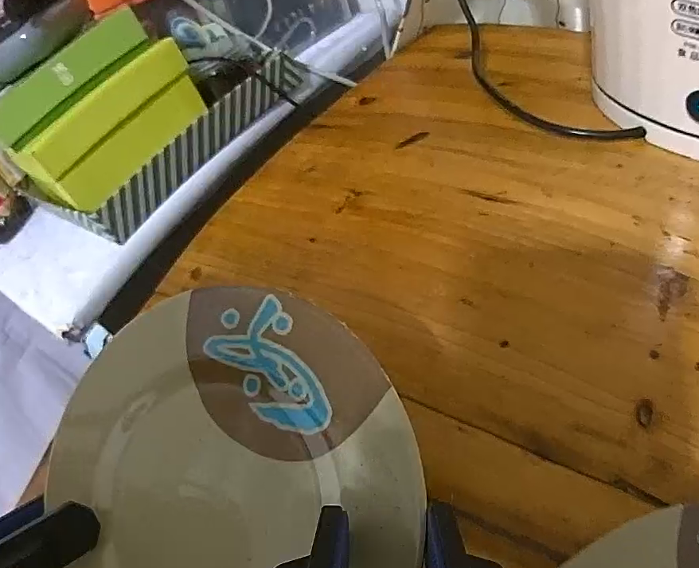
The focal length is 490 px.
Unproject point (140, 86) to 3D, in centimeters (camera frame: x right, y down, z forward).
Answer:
(-16.9, -17.0, 35.6)

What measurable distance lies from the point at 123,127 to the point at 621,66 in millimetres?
358

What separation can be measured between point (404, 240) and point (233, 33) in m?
0.328

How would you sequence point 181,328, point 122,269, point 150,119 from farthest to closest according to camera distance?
point 150,119, point 122,269, point 181,328

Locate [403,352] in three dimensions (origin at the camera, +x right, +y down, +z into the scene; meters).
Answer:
(0.022, 0.028, 0.202)

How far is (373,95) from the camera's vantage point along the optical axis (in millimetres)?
369

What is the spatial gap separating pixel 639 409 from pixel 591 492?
0.038 meters

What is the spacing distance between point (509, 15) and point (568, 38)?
0.096 metres

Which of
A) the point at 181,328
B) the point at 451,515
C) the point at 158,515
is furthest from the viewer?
the point at 181,328

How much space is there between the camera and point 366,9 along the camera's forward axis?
1.755 ft

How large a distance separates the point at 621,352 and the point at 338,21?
0.505 metres

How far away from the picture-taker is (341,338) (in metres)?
0.140

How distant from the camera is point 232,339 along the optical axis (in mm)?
157

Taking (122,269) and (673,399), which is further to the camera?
(122,269)

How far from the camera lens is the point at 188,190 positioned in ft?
1.251

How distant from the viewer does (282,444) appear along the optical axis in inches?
5.47

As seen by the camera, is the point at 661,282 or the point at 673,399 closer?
the point at 673,399

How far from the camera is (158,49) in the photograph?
35.4cm

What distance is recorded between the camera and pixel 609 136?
0.248m

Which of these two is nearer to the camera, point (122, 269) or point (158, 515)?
point (158, 515)

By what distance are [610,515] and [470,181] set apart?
186mm

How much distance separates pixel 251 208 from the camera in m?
0.312

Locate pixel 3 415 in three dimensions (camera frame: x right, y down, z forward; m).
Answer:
(-0.784, 0.242, 0.873)
